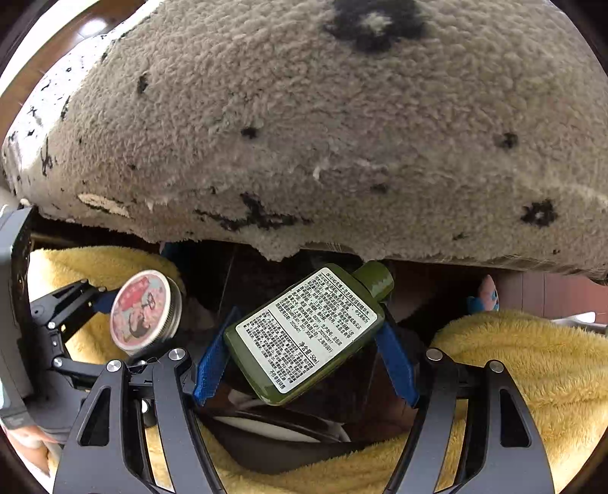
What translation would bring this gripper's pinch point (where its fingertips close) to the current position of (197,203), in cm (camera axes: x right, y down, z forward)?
(-7.9, -7.1, 2.8)

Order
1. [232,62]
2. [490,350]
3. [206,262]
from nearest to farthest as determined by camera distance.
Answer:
1. [232,62]
2. [490,350]
3. [206,262]

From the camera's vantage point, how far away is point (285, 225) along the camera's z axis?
16.5 cm

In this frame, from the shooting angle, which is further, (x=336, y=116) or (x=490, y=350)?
(x=490, y=350)

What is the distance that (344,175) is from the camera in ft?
0.330

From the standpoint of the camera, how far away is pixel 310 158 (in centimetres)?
9.5

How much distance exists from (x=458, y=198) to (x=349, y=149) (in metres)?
0.057

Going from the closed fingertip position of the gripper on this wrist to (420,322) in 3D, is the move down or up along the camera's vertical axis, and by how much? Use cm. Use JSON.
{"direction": "down", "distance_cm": 8.9}

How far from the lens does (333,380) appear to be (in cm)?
22.2

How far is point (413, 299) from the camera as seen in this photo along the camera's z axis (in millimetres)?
368

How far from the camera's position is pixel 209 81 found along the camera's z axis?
0.218 feet

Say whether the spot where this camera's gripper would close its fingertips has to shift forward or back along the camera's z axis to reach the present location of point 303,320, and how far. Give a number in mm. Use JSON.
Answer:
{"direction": "back", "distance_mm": 37}

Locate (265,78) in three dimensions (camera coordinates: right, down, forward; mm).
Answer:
(-13, -59, 64)

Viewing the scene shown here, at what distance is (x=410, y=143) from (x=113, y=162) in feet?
0.586

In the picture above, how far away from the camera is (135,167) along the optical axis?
0.392ft

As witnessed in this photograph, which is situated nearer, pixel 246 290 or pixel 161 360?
pixel 161 360

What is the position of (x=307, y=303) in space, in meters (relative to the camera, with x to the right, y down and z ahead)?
(0.002, 0.023, 0.096)

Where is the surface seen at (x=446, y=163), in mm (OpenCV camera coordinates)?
(57, -34, 75)

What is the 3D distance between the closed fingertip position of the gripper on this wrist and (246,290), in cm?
16.4

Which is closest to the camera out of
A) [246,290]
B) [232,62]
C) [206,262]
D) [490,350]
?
[232,62]

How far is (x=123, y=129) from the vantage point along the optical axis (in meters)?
0.089

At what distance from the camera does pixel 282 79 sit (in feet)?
0.207

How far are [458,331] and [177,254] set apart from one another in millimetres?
539

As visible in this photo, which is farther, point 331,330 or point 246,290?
point 246,290

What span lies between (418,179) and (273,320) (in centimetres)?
8.6

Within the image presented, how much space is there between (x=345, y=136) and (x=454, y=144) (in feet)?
0.137

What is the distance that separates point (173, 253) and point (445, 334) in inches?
21.06
